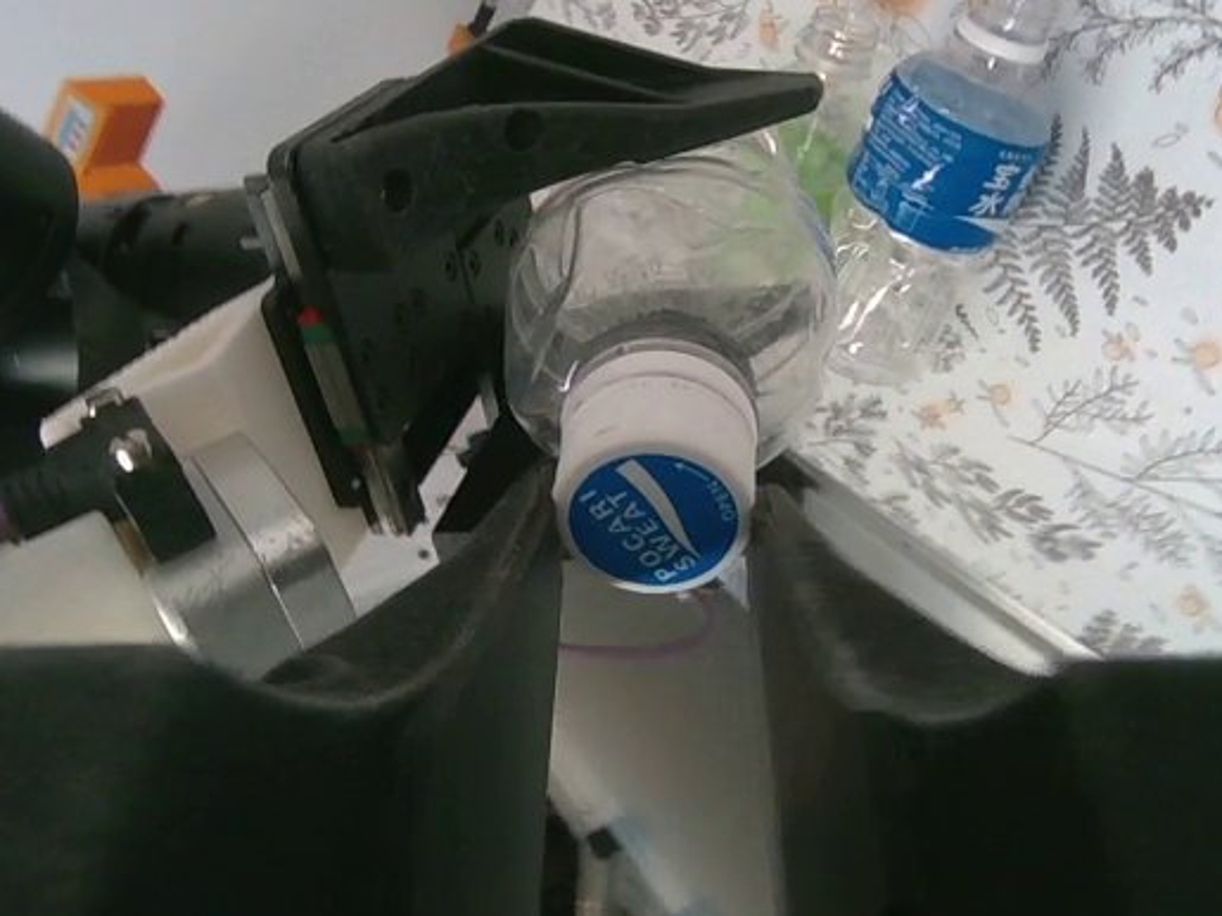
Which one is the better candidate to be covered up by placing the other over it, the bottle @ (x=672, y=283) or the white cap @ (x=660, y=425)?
the white cap
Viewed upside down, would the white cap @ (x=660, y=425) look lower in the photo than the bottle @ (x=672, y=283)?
no
